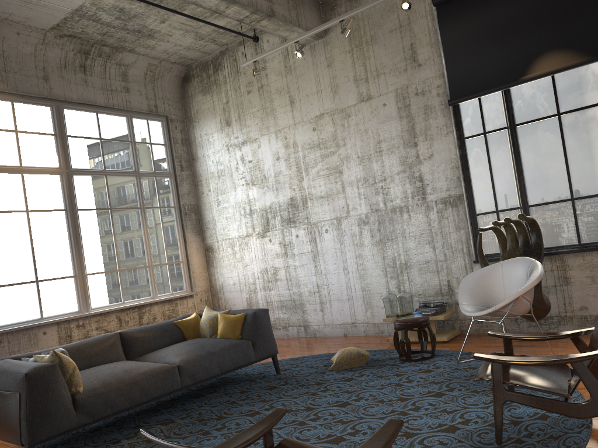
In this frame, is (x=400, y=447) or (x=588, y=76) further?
(x=588, y=76)

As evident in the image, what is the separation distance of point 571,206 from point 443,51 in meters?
2.60

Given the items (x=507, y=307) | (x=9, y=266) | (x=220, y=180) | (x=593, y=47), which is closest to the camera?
(x=507, y=307)

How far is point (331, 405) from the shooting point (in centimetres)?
470

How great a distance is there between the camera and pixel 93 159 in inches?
335

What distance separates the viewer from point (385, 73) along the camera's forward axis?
7452 mm

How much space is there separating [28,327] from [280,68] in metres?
5.53

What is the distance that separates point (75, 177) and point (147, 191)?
134cm

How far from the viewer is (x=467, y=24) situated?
667 cm

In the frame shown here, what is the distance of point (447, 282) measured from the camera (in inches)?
280

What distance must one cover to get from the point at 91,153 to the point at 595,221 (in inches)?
292

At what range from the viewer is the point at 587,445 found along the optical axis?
10.4ft

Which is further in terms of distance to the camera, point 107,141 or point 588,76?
point 107,141

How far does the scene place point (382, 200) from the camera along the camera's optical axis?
25.1 ft

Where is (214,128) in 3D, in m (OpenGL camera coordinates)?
(-1.58, 2.09, -9.64)

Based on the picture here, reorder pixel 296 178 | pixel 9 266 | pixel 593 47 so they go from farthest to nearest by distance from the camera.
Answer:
pixel 296 178, pixel 9 266, pixel 593 47

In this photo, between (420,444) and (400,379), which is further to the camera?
(400,379)

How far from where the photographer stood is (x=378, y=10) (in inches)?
293

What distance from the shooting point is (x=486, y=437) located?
11.5 feet

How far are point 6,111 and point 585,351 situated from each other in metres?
7.84

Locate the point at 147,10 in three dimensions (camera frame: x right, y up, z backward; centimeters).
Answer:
(-222, 338, -760)

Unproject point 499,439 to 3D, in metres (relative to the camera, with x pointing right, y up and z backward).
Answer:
(1.29, -1.28, -3.34)

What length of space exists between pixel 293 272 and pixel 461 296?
146 inches
